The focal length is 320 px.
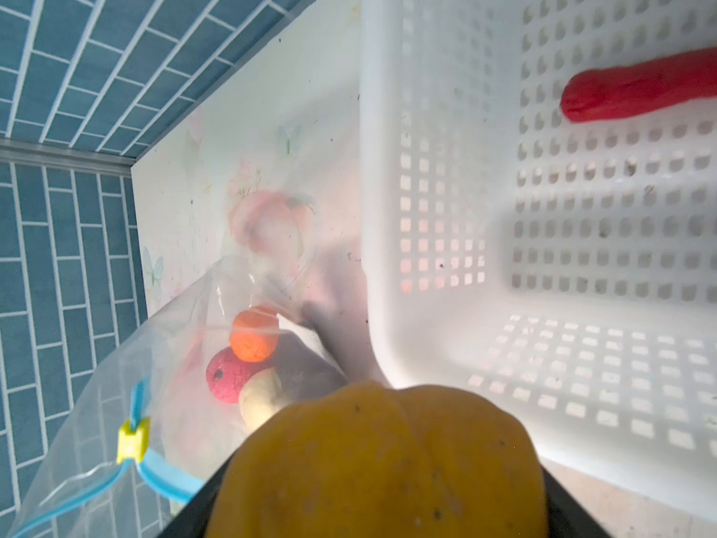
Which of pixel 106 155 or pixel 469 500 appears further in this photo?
pixel 106 155

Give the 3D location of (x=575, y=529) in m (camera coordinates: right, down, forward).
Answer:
(0.042, 0.048, 0.060)

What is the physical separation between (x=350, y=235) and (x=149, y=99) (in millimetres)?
447

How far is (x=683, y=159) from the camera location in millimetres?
163

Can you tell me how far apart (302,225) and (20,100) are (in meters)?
0.49

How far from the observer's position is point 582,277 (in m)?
0.19

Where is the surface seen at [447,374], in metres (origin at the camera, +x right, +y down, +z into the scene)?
(0.045, 0.050, 0.159)

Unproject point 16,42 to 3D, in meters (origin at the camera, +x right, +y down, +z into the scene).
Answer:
(-0.394, -0.245, 0.401)

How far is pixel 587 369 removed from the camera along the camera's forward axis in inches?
5.86

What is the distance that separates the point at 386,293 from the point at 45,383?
78.2 centimetres

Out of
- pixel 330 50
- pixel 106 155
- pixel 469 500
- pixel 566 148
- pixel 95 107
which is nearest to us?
pixel 469 500

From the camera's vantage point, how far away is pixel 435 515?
57 mm

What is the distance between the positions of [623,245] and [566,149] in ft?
0.21

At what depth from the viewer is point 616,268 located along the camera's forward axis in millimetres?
183

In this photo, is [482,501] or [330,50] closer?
[482,501]

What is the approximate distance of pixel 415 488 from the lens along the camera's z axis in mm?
60

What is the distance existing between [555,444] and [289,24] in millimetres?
436

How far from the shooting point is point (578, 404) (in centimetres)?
12.8

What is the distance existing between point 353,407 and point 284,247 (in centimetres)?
33.4

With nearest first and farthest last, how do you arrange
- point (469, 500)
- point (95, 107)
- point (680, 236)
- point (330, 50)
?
point (469, 500) < point (680, 236) < point (330, 50) < point (95, 107)

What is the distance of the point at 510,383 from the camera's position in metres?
0.15

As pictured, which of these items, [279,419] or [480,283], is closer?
[279,419]

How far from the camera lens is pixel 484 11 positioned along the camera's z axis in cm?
19.6
